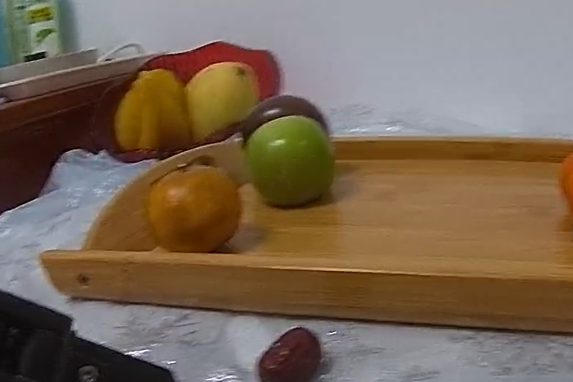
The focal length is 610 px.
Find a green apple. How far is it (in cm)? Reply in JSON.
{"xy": [291, 153], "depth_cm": 37.7}
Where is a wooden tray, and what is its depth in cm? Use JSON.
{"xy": [436, 231], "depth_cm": 33.9}
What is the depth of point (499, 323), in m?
0.251
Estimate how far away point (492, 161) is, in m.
0.468
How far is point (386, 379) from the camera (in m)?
0.235
